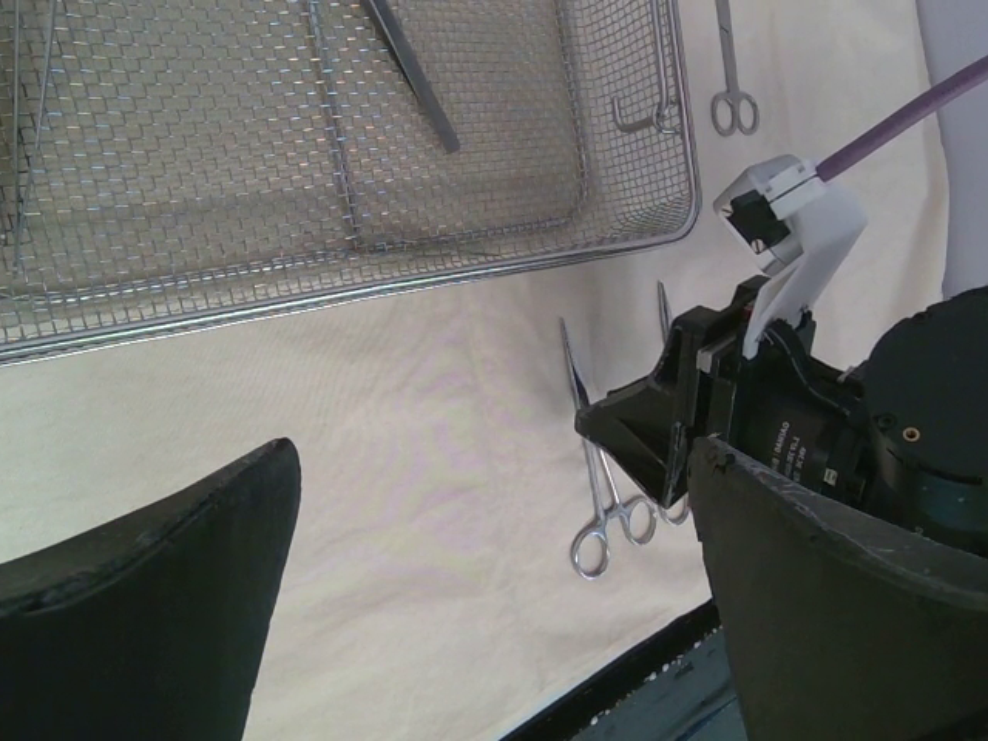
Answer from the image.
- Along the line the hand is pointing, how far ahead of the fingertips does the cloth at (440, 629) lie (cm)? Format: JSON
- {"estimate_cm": 3.7}
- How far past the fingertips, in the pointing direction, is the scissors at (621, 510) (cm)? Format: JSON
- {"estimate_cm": 11.8}
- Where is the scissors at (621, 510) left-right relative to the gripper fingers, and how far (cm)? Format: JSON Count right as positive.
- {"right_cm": 7.8}
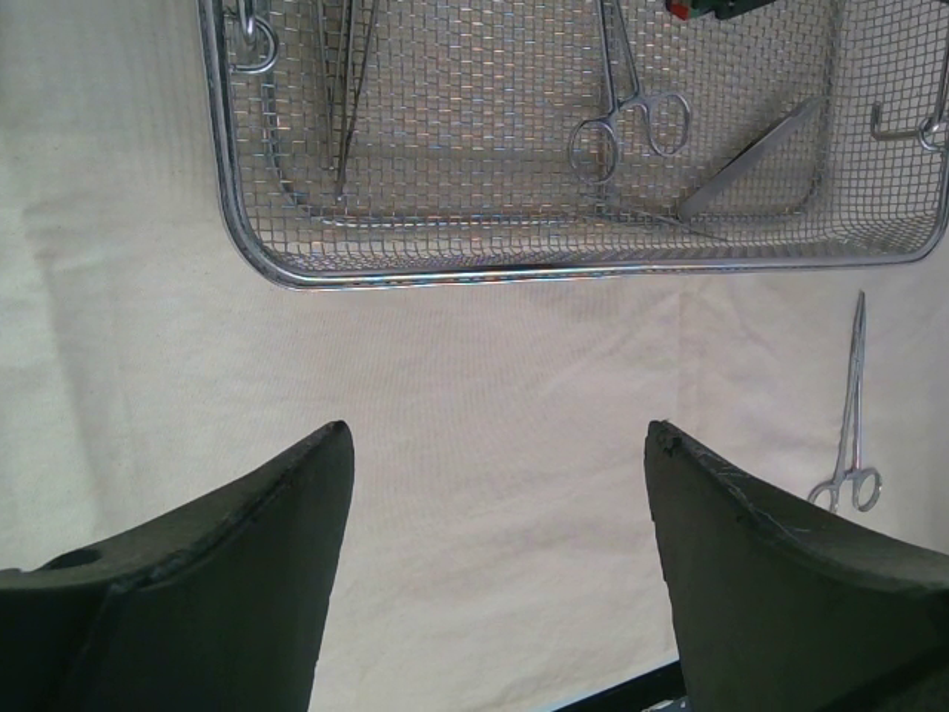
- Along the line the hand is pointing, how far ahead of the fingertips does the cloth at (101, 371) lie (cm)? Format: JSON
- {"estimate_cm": 6.7}
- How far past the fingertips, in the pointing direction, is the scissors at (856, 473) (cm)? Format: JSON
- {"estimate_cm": 13.9}
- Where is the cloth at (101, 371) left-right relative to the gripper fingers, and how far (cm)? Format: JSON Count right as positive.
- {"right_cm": -15.0}
